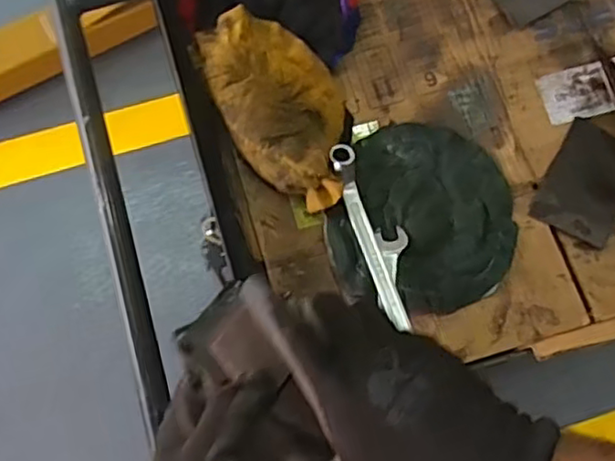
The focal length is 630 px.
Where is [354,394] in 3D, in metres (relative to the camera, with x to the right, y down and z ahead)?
(0.024, 0.084, 0.327)

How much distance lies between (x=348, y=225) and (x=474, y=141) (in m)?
0.144

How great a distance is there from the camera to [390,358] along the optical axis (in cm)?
33.8

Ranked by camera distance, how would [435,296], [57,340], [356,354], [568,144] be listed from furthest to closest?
1. [57,340]
2. [568,144]
3. [435,296]
4. [356,354]

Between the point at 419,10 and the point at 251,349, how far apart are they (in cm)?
40.1

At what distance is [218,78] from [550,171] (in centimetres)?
31.0

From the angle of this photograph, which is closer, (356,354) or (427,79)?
(356,354)

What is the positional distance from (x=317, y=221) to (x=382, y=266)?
0.070 metres

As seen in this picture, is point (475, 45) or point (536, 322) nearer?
point (536, 322)

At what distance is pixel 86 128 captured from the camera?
56.8 cm

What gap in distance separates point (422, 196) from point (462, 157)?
5.8cm

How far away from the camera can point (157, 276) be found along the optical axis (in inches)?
56.07

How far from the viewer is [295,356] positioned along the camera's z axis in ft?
1.112

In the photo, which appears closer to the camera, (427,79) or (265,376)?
(265,376)

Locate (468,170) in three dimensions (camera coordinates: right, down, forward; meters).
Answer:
(0.145, -0.054, 0.576)

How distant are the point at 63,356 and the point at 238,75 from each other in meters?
1.021

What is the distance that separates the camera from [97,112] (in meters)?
0.571

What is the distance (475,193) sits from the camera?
567mm

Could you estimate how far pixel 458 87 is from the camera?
0.601 metres

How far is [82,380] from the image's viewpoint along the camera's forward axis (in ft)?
4.474

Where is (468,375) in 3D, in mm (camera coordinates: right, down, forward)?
(87, 78, 346)

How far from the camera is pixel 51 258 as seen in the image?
1.425 metres

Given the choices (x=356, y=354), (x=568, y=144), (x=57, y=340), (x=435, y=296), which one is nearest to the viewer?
(x=356, y=354)
